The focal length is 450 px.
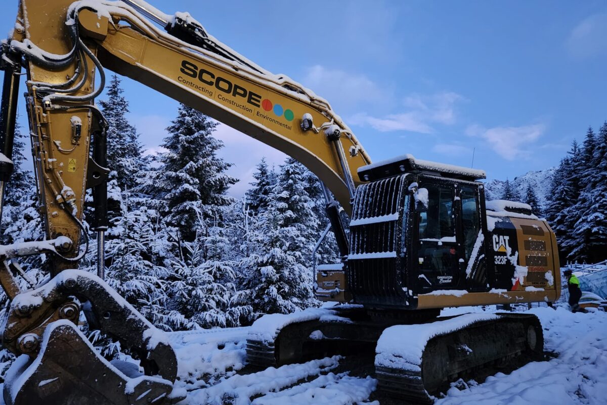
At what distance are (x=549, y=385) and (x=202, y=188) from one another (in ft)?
45.8

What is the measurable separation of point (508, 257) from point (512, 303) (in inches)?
25.0

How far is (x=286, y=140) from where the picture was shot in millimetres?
5715

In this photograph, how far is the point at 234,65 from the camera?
522 cm

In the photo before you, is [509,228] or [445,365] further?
[509,228]

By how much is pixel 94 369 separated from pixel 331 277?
4260 mm

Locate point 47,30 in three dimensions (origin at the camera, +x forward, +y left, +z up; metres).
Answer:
(4.01, 2.30, 1.55)

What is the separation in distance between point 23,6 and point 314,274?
17.4ft

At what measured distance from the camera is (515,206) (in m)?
7.14

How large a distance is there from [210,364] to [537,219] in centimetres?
550

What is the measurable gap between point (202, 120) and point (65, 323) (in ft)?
47.9

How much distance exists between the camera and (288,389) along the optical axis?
4.66m

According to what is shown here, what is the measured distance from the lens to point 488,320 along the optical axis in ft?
19.0

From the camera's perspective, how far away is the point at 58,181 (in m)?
3.87

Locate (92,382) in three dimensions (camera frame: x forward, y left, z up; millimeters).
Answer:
(3291, 1558, -1327)

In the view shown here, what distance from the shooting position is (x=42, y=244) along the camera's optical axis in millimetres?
3629

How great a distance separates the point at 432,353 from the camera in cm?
478

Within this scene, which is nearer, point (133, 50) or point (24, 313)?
point (24, 313)

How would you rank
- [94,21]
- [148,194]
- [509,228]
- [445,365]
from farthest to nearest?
[148,194] > [509,228] > [445,365] > [94,21]

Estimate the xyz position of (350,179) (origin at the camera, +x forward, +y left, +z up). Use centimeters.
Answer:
(627, -66, 32)

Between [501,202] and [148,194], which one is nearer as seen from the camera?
[501,202]

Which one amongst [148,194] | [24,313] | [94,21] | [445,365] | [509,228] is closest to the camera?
[24,313]

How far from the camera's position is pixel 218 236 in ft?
44.6
